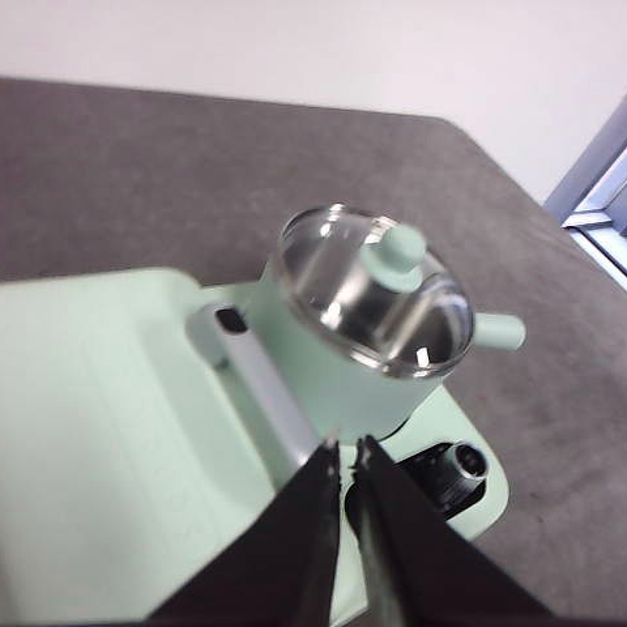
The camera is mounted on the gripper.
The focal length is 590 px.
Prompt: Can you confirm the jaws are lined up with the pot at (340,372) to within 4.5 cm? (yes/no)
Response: no

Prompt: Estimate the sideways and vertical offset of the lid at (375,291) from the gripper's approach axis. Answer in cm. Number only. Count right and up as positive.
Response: [1.7, -5.5]

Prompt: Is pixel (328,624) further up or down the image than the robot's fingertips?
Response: down

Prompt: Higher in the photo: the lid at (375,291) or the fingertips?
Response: the lid at (375,291)

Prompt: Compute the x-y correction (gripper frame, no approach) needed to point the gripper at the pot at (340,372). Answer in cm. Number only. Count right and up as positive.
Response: [-0.7, -9.4]

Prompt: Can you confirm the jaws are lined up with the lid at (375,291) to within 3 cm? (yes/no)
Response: no

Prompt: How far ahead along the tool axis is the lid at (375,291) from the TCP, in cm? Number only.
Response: 27.5

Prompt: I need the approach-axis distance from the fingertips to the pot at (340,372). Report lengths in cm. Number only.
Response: 23.0

